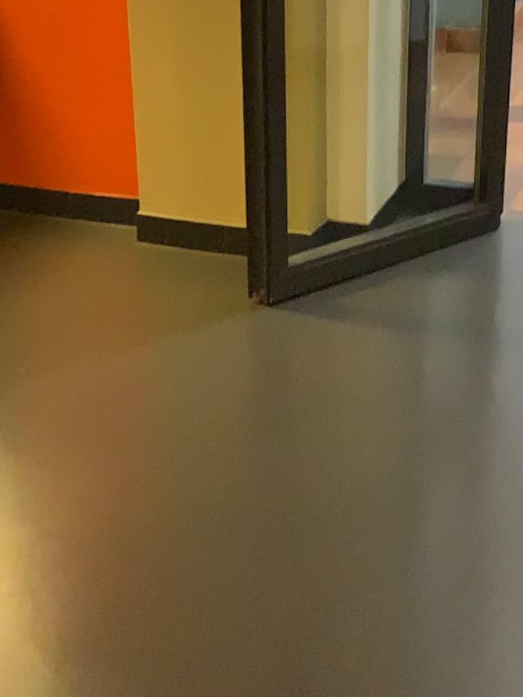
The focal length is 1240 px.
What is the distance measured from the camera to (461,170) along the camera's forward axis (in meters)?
4.40

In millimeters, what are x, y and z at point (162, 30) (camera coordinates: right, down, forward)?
(-282, -908, 3487)

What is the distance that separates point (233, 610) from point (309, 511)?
33 centimetres

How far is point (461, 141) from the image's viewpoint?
15.1 feet

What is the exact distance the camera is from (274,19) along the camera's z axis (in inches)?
119

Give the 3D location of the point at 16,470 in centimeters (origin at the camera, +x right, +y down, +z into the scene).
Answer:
(-51, 25, 260)

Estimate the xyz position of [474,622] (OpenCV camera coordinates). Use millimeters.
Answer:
(357, 459, 2149)

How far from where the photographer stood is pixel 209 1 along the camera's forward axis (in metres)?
3.32

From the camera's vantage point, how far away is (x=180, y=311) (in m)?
3.30

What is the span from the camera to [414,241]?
11.9 ft

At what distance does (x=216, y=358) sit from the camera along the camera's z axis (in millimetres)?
3052

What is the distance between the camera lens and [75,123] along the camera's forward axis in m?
3.82

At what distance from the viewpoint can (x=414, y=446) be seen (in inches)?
105
